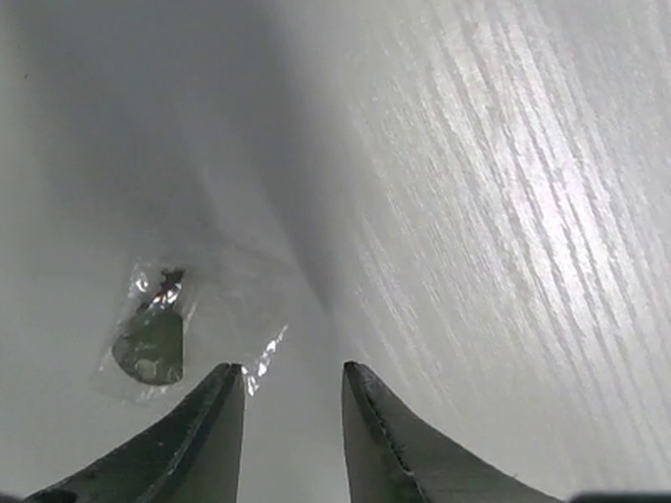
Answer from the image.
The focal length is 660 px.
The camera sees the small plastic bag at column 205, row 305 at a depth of 165 mm.
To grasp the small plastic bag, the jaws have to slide left.
